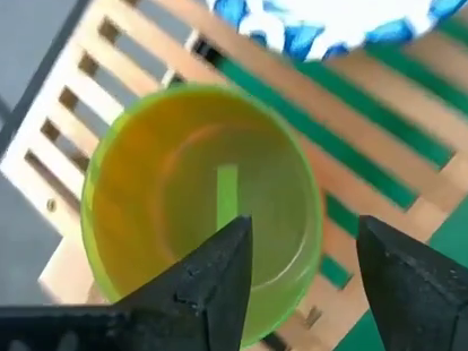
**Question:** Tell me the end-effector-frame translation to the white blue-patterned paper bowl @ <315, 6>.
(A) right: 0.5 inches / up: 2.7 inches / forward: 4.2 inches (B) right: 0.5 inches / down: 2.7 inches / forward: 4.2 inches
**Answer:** A

